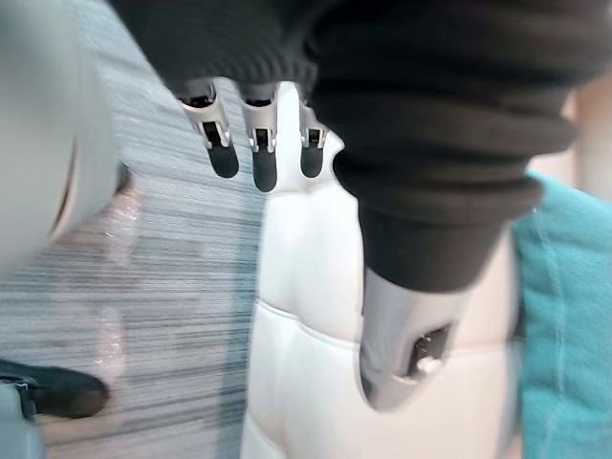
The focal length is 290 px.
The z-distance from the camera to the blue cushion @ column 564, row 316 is 14.2 inches.
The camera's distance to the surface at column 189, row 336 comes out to 22.7 inches.
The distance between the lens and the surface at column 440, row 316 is 2.8 inches.
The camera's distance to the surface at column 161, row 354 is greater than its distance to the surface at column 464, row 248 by 19.2 inches.
